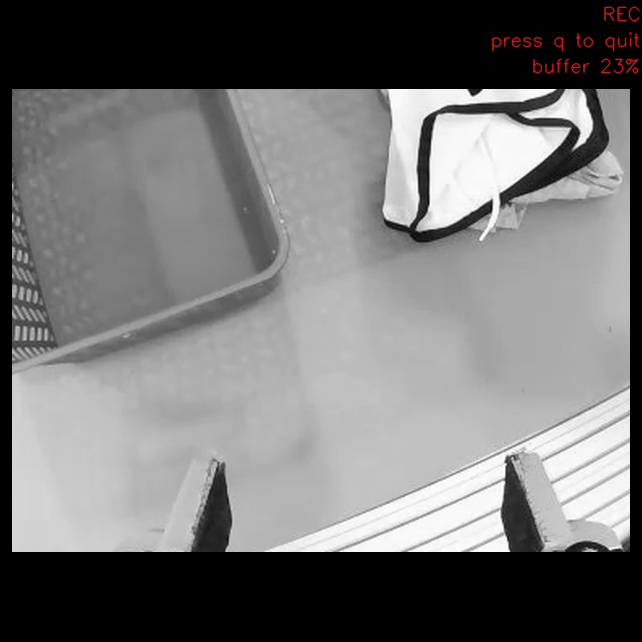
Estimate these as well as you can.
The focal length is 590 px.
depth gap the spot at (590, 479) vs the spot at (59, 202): 134 mm
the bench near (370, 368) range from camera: 472 mm
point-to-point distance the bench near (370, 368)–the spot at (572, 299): 190 mm
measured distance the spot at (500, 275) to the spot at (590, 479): 304 mm
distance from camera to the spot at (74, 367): 467 mm
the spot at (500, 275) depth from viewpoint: 481 mm
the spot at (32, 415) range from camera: 463 mm
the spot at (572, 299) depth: 480 mm
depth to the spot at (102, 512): 457 mm
